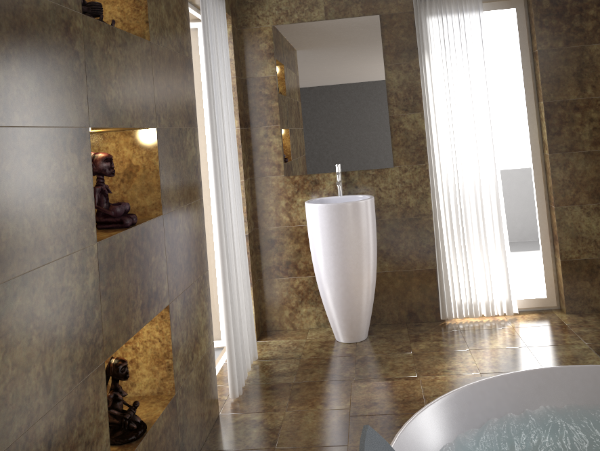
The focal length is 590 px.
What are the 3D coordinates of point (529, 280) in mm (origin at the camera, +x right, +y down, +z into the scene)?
(1923, 444, 5067)

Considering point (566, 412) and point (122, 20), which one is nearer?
point (122, 20)

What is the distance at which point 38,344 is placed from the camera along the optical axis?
1559 millimetres

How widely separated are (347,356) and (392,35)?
6.92 ft

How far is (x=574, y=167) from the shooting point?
3.93m

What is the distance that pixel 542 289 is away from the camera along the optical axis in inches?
189

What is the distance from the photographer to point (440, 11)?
382 cm

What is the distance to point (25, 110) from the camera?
147 centimetres

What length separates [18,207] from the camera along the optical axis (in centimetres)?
146

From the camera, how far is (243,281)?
12.0ft

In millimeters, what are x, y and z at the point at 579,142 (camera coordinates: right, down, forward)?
(1891, -550, 3902)

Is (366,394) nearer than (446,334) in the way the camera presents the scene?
Yes

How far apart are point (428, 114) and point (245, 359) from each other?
195cm

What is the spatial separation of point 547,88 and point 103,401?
10.9 ft

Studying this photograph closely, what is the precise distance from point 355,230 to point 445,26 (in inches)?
60.2

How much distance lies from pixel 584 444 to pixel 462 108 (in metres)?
2.21

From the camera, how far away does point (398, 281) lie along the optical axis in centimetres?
419

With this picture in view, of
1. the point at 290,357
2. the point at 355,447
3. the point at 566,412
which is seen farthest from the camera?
the point at 290,357

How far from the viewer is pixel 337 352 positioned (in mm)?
3835

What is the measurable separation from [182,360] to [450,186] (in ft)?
7.30

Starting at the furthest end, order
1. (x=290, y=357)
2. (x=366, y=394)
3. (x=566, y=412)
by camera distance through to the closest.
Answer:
(x=290, y=357), (x=366, y=394), (x=566, y=412)

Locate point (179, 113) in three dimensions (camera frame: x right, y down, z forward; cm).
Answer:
(-56, -51, 269)

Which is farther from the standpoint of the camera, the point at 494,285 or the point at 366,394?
the point at 494,285
